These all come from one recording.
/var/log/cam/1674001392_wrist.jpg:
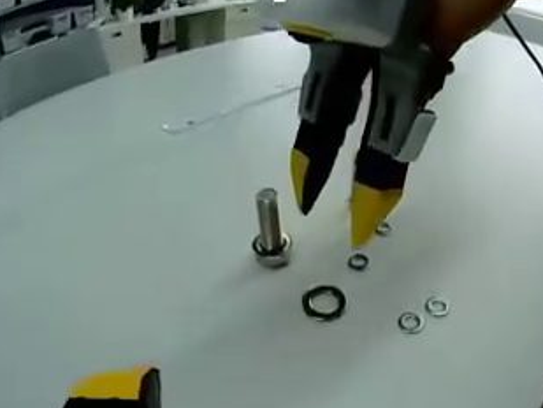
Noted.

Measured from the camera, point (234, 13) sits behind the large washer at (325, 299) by 299.9 cm.
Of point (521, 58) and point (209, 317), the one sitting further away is point (521, 58).
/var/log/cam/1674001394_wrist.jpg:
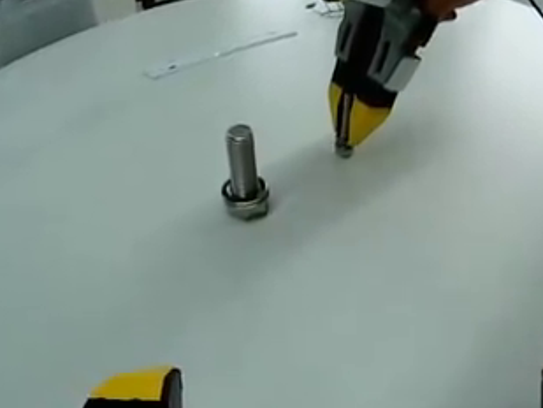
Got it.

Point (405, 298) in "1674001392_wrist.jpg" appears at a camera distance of 27.3 cm.
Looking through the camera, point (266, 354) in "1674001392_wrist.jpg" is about 24.6 cm away.
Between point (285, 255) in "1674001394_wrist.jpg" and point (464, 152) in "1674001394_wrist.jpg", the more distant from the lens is point (464, 152) in "1674001394_wrist.jpg".
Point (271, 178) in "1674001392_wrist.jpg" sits 43.9 cm from the camera.
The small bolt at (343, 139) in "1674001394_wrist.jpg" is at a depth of 31.9 cm.
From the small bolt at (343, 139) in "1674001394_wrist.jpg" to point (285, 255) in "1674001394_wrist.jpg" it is 12.7 cm.
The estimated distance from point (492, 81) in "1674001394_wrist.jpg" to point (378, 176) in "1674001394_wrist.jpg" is 36.1 cm.
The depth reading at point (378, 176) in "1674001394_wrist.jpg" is 30.8 cm.
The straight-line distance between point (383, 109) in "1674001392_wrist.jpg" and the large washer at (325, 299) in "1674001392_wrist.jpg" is 15.5 cm.
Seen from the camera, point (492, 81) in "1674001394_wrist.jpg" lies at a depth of 49.4 cm.
